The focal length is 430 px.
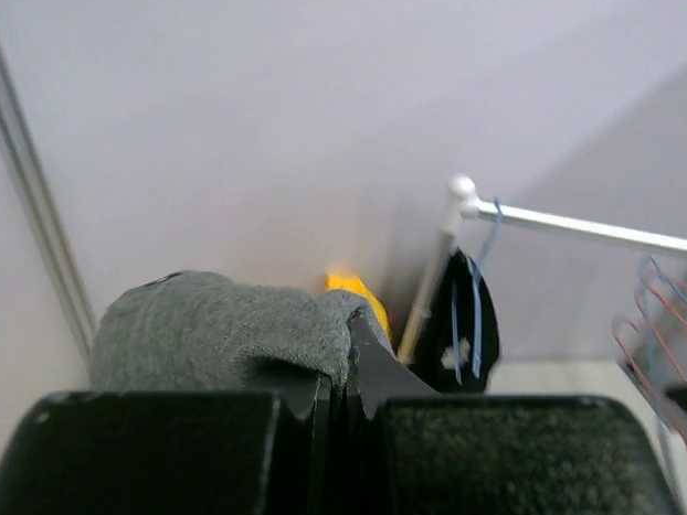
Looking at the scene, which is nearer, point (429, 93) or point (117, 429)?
point (117, 429)

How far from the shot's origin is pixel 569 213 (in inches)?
28.43

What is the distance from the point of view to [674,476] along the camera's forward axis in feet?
2.460

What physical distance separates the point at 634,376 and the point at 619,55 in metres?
0.743

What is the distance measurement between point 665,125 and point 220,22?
657 mm

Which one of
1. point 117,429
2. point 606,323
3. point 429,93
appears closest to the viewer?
point 117,429

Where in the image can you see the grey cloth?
(221, 331)

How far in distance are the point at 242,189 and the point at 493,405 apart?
64.4cm

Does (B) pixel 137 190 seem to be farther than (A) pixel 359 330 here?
Yes

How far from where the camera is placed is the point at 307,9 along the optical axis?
0.512m

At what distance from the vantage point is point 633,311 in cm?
89.2

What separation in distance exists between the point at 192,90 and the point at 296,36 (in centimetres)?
15.3

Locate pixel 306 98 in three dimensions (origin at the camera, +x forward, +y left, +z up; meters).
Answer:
(0.576, 0.050, 0.214)

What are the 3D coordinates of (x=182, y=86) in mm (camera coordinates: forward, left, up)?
(555, 209, 223)

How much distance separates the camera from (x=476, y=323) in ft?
1.782

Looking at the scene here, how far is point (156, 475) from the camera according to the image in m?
0.029

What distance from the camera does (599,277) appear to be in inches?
32.36

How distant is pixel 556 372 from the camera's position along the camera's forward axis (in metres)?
0.956
